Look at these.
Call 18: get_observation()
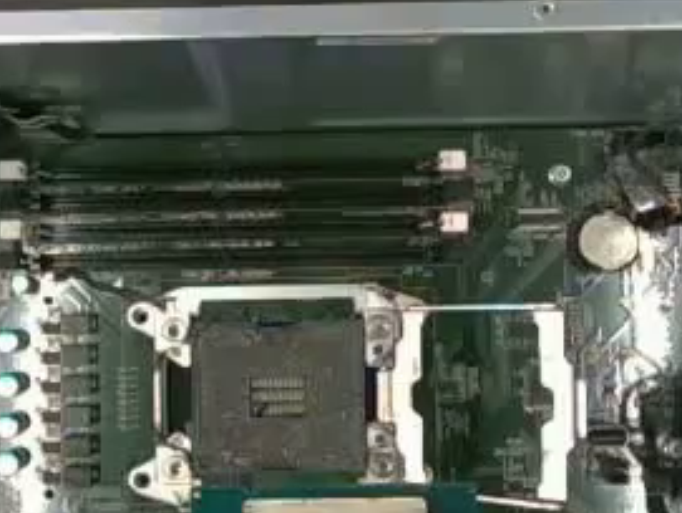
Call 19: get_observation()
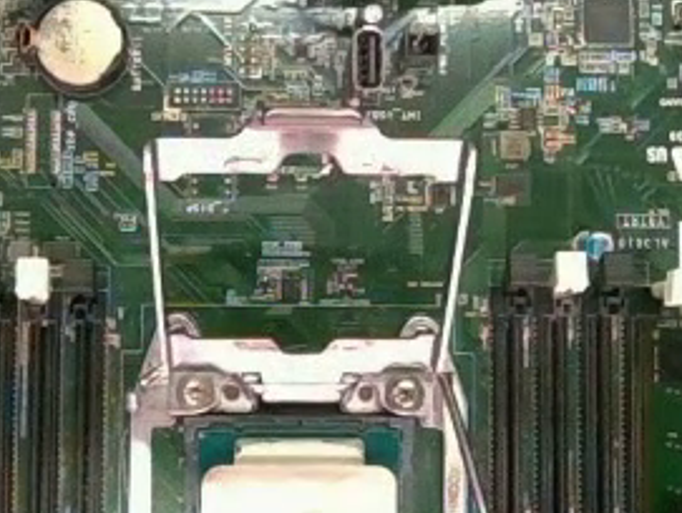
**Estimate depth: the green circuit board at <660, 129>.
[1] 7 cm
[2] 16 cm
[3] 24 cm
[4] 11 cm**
[3]

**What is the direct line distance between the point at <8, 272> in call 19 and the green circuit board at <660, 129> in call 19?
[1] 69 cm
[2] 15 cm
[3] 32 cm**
[2]

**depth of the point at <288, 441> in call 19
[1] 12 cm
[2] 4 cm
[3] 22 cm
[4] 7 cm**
[3]

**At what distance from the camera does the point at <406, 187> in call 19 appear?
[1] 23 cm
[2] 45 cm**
[1]

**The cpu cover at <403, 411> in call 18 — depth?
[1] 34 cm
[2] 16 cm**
[1]

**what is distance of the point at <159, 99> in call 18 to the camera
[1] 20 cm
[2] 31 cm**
[2]

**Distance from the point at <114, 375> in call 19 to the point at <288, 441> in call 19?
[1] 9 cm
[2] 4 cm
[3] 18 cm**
[2]

